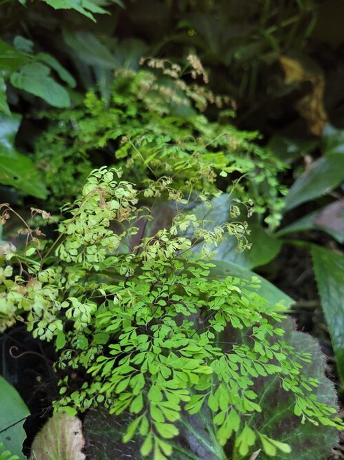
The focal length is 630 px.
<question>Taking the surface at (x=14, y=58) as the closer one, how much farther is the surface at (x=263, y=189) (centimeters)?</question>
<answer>~11.8 cm</answer>
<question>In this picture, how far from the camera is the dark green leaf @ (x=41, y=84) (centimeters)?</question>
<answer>~57.5 cm</answer>
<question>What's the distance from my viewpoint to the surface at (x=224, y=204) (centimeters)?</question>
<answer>~56.8 cm</answer>
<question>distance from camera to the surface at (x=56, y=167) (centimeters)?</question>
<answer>~58.8 cm</answer>
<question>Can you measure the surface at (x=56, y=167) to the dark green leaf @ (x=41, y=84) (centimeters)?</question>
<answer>~7.6 cm</answer>
